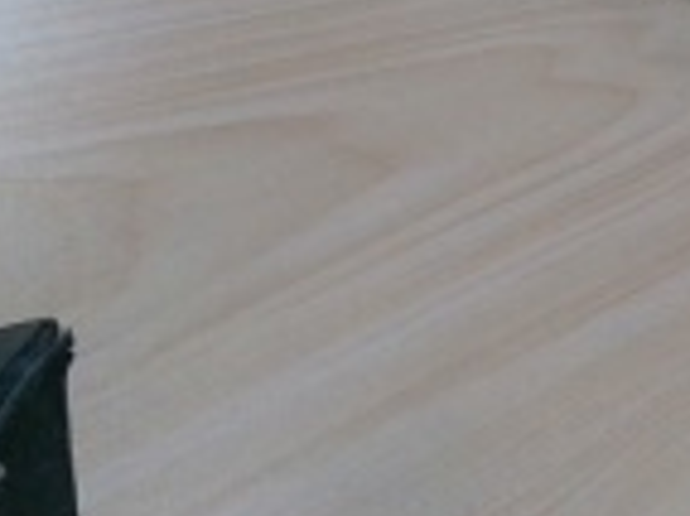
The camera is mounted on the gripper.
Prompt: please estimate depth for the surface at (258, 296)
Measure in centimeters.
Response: Approximately 18.9 cm.

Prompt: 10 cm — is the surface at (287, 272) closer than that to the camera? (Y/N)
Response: N.

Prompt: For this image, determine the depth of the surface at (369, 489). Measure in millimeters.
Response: Approximately 167 mm.

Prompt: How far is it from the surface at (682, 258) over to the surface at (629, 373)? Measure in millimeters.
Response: Approximately 42 mm.

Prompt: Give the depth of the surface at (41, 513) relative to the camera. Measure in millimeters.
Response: Approximately 90 mm.

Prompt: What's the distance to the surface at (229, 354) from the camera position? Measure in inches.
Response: Approximately 7.0 in.

